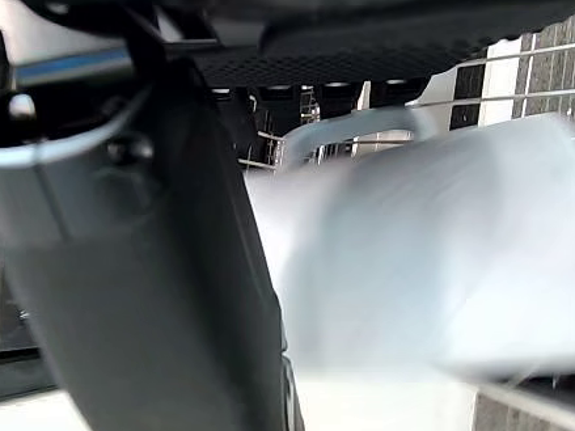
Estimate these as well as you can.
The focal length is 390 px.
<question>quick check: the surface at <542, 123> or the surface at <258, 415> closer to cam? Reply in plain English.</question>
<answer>That's the surface at <258, 415>.</answer>
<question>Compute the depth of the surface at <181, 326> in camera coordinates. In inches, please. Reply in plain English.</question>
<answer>Estimated at 2.0 inches.</answer>
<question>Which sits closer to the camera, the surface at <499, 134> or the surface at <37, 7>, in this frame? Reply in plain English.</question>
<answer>The closer one is the surface at <37, 7>.</answer>
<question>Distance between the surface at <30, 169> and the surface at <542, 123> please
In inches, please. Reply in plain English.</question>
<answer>I get 5.0 inches.</answer>
